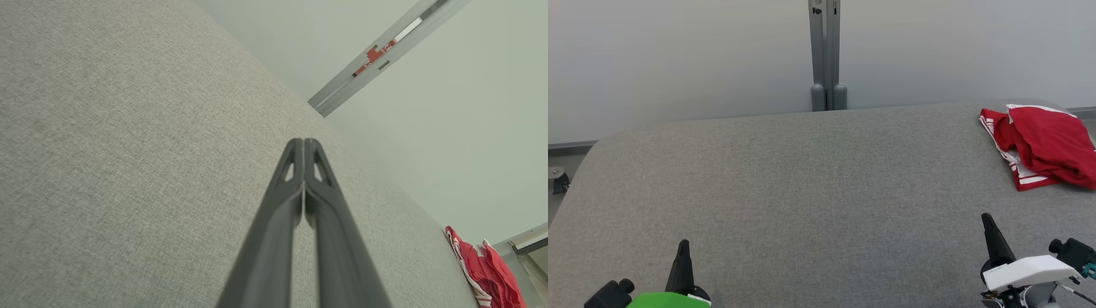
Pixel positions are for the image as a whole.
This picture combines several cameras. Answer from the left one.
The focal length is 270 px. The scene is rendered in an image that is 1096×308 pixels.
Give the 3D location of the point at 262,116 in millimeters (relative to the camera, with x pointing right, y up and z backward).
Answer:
(-14, 48, -342)

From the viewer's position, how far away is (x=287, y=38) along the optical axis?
2.360 ft

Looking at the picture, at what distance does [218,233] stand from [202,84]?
164 millimetres

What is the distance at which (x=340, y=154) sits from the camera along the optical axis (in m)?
0.44

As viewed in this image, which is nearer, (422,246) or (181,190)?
(181,190)

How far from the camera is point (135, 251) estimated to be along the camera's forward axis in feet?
0.59

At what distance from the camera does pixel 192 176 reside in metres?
0.23

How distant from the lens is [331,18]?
0.67 metres

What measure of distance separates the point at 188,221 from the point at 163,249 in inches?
1.01

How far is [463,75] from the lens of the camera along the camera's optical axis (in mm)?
683

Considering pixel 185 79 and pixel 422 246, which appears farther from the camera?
pixel 422 246

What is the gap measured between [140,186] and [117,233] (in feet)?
0.12

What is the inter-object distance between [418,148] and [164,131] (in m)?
0.84

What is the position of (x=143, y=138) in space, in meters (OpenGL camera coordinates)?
(-0.103, 0.012, -0.219)

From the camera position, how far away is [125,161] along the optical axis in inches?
7.94

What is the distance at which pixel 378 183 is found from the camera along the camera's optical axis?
0.49 metres

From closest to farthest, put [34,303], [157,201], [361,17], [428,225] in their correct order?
[34,303], [157,201], [428,225], [361,17]
